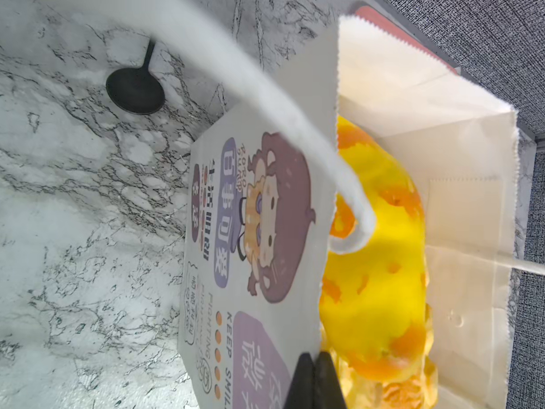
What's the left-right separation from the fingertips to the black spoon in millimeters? 164 millimeters left
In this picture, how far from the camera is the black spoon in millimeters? 290 millimeters
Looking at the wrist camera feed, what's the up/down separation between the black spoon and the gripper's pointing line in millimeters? 45 millimeters up
